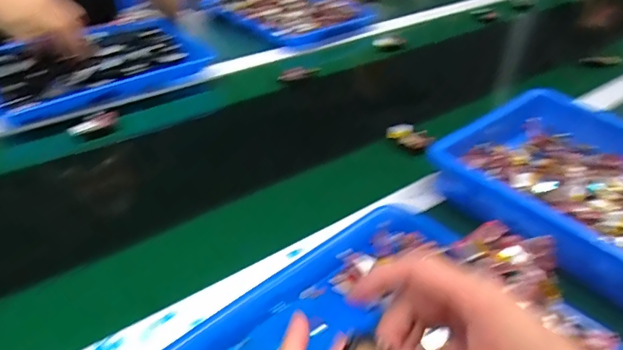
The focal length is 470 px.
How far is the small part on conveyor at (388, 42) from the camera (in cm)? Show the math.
Edges: (372, 42), (405, 40)
Actual size ≈ 6.3 cm
Size in the image = √((405 - 372)² + (42 - 40)²) = 33 px
Distance = focal length · actual size / size in the image = 470 · 6.3 / 33 = 89.7 cm
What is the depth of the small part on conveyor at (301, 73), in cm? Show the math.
Edges: (277, 78), (320, 68)
Actual size ≈ 7.3 cm
Size in the image = √((320 - 277)² + (78 - 68)²) = 44 px
Distance = focal length · actual size / size in the image = 470 · 7.3 / 44 = 78.0 cm
